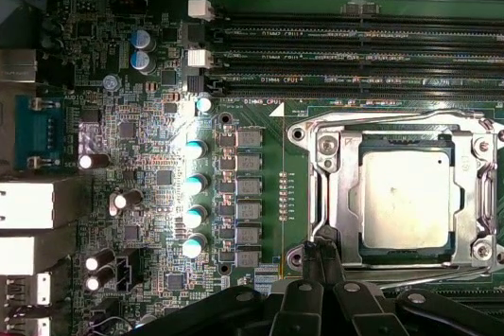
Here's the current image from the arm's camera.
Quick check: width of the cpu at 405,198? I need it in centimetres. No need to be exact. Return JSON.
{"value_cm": 4}

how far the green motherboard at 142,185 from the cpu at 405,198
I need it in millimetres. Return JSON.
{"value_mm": 117}

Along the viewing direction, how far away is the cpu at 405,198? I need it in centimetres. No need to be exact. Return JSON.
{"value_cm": 16}

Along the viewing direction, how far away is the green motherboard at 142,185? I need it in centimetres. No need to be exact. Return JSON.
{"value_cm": 17}

